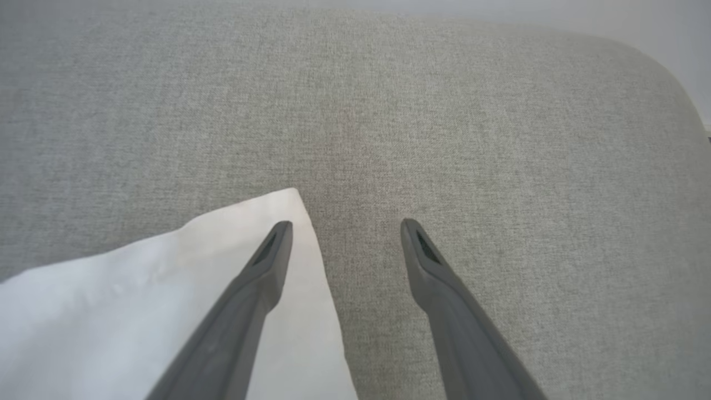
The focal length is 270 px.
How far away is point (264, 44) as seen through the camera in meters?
0.133

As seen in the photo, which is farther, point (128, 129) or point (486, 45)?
point (486, 45)

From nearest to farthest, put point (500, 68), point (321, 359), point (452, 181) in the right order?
point (321, 359), point (452, 181), point (500, 68)

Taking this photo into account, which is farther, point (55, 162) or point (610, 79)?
point (610, 79)

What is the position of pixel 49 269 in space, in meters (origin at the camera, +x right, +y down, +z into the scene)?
(-0.118, 0.019, 0.100)

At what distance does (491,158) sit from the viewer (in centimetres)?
12.8

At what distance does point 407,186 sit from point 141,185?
11.0 cm

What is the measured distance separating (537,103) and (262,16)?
15.1 cm

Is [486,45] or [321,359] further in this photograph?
[486,45]

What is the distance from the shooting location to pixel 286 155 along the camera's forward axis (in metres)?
0.117

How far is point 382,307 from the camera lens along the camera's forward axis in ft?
0.348

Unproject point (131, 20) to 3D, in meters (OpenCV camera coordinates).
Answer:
(-0.115, -0.103, 0.134)

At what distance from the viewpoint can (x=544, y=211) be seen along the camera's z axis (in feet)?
0.409

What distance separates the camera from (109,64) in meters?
0.123

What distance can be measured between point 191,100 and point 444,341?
13.8cm

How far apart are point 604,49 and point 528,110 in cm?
9.0

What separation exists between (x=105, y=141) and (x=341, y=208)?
104 mm

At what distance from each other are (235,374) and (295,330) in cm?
4.2

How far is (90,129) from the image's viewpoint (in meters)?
0.113

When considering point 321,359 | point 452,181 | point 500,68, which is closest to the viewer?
point 321,359

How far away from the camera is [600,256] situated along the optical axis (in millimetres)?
124

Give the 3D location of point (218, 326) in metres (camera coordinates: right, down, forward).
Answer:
(-0.032, 0.025, 0.064)

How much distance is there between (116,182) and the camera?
0.355 ft
